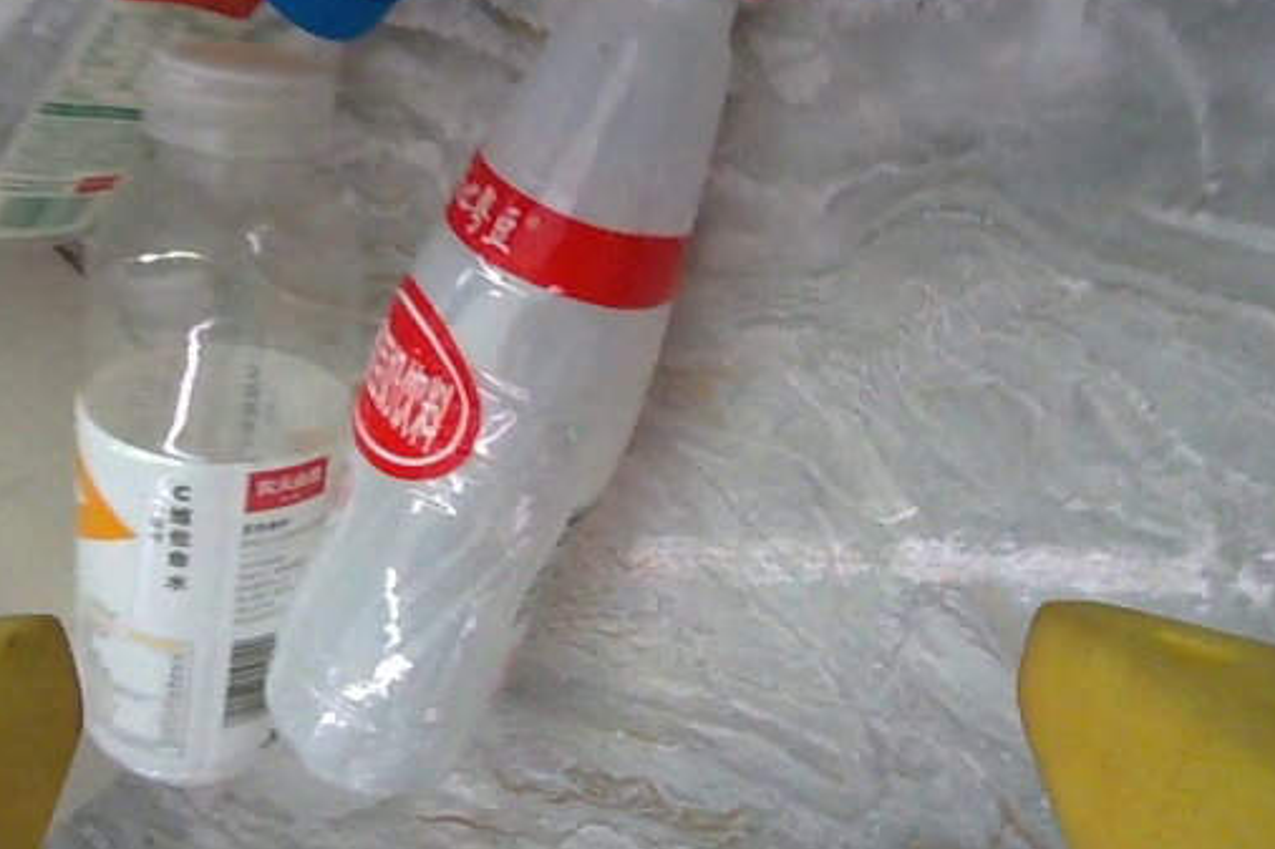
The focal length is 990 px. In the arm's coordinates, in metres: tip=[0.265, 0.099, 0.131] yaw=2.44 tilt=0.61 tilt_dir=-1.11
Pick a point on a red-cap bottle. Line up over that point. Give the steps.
Red-cap bottle: at (512, 411)
Spot straight below the gripper: (878, 354)
Offset right in the image ≈ -0.053 m
Offset up in the image ≈ -0.005 m
Image right, in the arm's axes = (cos(yaw), sin(yaw)) = (cos(2.44), sin(2.44)) = (-0.764, 0.645)
Image up, in the arm's axes = (-sin(yaw), cos(yaw)) = (-0.645, -0.764)
Move = offset right * image right + offset up * image up = -0.053 * (-0.764, 0.645) + (-0.005) * (-0.645, -0.764) = (0.044, -0.030) m
Target = tip + move = (0.265, 0.099) + (0.044, -0.030) = (0.309, 0.069) m
Length of the move = sqrt(0.044^2 + (-0.030)^2) = 0.053 m
Lined up before moving (within 0.02 m)? 0.053 >= 0.02, so no
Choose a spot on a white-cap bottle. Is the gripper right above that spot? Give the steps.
White-cap bottle: at (197, 510)
Spot straight below the gripper: (878, 354)
Offset right in the image ≈ -0.131 m
Offset up in the image ≈ -0.039 m
Image right, in the arm's axes = (cos(yaw), sin(yaw)) = (cos(2.44), sin(2.44)) = (-0.764, 0.645)
Image up, in the arm's axes = (-sin(yaw), cos(yaw)) = (-0.645, -0.764)
Move = offset right * image right + offset up * image up = -0.131 * (-0.764, 0.645) + (-0.039) * (-0.645, -0.764) = (0.125, -0.055) m
Target = tip + move = (0.265, 0.099) + (0.125, -0.055) = (0.390, 0.044) m
Length of the move = sqrt(0.125^2 + (-0.055)^2) = 0.137 m
Lined up (within 0.02 m)? 0.137 >= 0.02, so no
